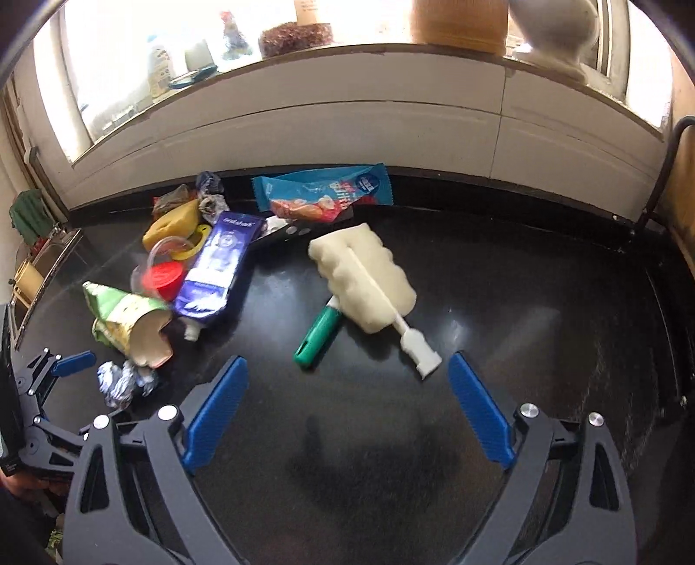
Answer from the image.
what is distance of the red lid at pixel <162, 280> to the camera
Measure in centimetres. 21.5 centimetres.
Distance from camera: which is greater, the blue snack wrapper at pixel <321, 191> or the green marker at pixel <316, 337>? That would be the blue snack wrapper.
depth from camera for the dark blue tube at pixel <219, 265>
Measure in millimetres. That's 227 millimetres.
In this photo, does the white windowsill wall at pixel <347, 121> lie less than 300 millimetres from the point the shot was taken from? Yes
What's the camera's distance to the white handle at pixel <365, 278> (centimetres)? Its depth is about 17.8 centimetres.
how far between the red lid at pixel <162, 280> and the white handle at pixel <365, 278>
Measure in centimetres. The distance is about 19.6 centimetres.
